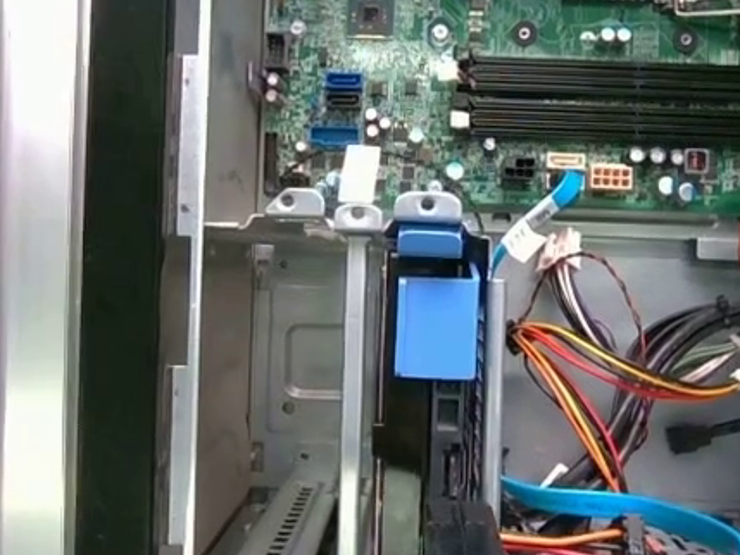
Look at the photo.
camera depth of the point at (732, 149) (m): 0.30
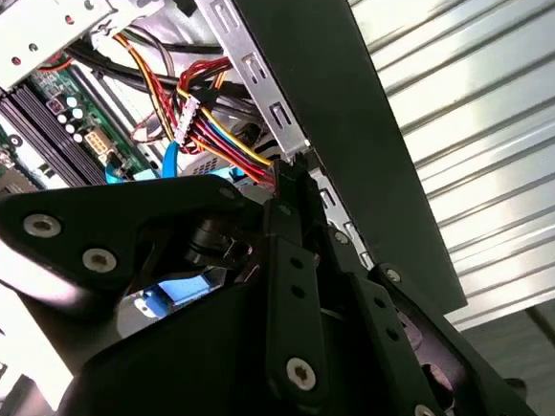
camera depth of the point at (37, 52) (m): 0.15
